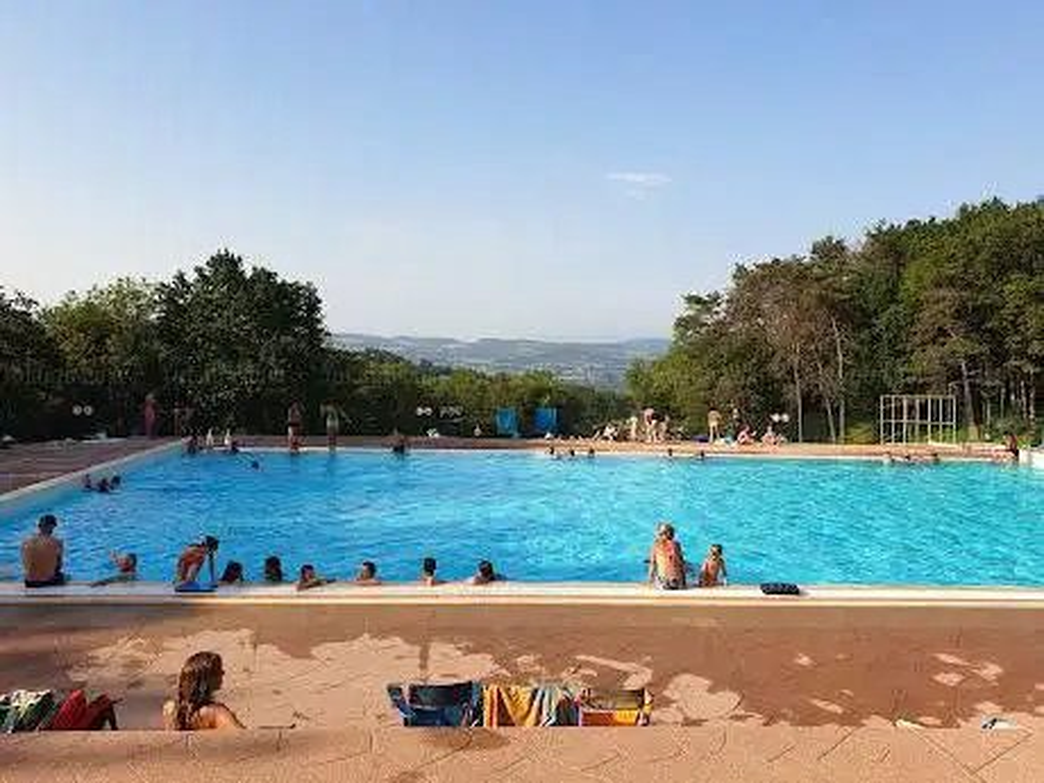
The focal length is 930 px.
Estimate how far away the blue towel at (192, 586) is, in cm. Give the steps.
Endpoints: (174, 586), (216, 586)
Physical size ≈ 41.2 cm
Apparent size = 216 − 174 = 42 px
Depth = focal length × physical size ÷ apparent size = 930 × 41.2 ÷ 42 = 912.3 cm
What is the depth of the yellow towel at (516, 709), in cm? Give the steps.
Endpoints: (483, 706), (542, 706)
Physical size ≈ 34.1 cm
Apparent size = 542 − 483 = 59 px
Depth = focal length × physical size ÷ apparent size = 930 × 34.1 ÷ 59 = 537.5 cm
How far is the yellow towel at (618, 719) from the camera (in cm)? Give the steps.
Endpoints: (581, 719), (646, 719)
Physical size ≈ 37.1 cm
Apparent size = 646 − 581 = 65 px
Depth = focal length × physical size ÷ apparent size = 930 × 37.1 ÷ 65 = 530.8 cm
